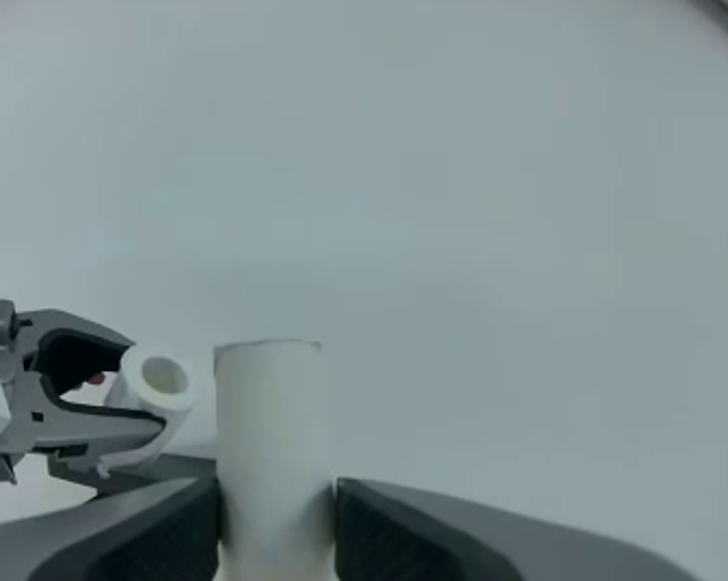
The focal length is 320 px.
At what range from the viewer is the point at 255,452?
9.9 centimetres

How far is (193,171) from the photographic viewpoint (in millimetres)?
353

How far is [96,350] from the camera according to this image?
19.5cm

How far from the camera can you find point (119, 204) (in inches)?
13.01

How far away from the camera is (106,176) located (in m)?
0.334

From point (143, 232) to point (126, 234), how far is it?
25 mm

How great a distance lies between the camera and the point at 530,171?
424 millimetres

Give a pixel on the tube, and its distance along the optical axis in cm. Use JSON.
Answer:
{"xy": [273, 484], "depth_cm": 9.7}

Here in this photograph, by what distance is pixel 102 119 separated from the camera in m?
0.348

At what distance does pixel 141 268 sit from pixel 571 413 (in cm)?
54.6

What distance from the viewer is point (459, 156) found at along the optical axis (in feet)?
1.343

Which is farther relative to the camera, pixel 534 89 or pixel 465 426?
pixel 534 89

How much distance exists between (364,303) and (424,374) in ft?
0.330

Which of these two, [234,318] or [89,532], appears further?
[234,318]

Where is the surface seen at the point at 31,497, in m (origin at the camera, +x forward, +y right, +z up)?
(0.236, -0.428, -0.281)

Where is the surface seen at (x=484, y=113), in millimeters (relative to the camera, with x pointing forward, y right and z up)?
(432, 173, 240)

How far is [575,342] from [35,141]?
81.9 cm

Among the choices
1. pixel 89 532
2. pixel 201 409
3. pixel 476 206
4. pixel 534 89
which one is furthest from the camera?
pixel 534 89
